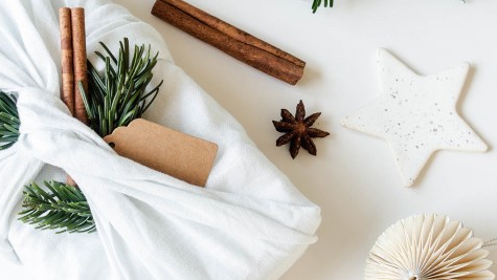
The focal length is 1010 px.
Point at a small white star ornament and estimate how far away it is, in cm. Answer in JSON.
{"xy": [415, 114], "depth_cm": 49.8}
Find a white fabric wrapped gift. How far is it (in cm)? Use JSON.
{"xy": [133, 205], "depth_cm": 45.1}
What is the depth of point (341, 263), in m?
0.494
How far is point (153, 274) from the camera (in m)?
0.455
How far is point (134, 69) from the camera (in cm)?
44.8
